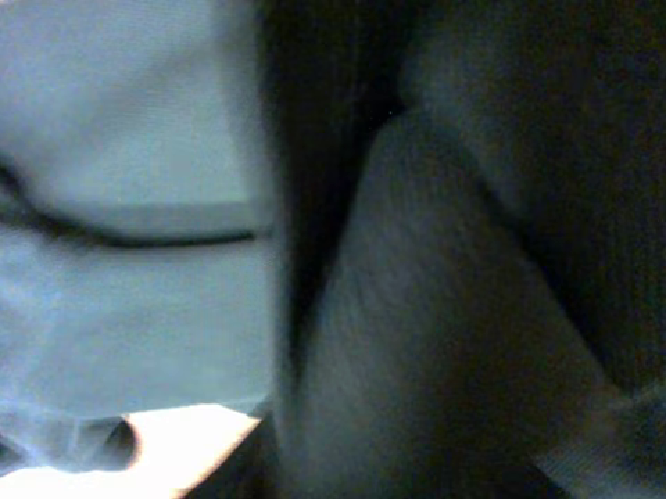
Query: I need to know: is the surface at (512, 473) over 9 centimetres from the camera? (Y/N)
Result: N.
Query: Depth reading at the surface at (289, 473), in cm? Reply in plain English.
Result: From the lens, the surface at (289, 473) is about 6.8 centimetres away.
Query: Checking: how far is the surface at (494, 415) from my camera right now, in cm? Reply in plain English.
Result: The distance from the camera to the surface at (494, 415) is 7.6 centimetres.
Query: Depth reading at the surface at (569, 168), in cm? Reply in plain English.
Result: The range from the camera to the surface at (569, 168) is 8.4 centimetres.
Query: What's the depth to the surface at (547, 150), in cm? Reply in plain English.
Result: From the viewpoint of this photo, the surface at (547, 150) is 8.4 centimetres away.
